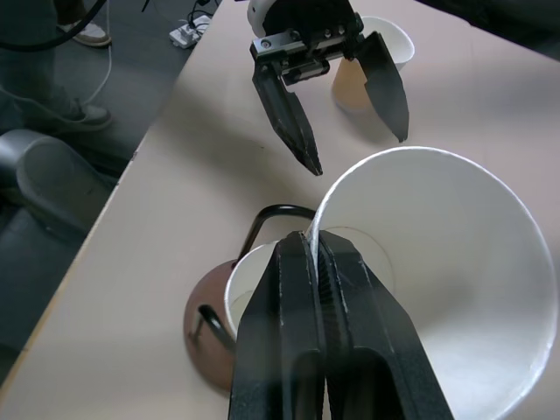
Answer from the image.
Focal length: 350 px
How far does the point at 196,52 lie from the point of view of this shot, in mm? 402 millimeters
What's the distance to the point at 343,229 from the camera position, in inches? 5.8 inches
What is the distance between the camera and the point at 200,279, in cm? 27.5 centimeters
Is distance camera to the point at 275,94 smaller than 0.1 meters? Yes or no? No
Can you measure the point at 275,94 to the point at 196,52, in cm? 24.1 centimeters
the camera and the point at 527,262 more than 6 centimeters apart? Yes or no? Yes
